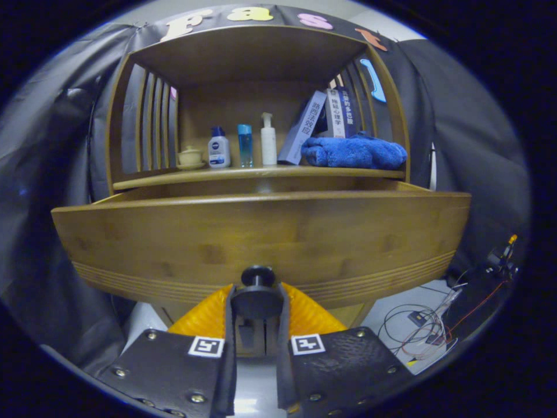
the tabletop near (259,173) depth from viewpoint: 27.0 centimeters.
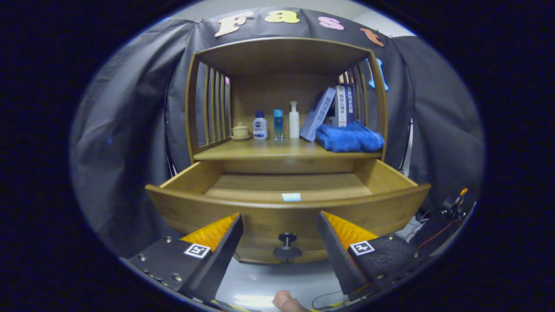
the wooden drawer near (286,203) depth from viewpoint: 15.3 centimeters.
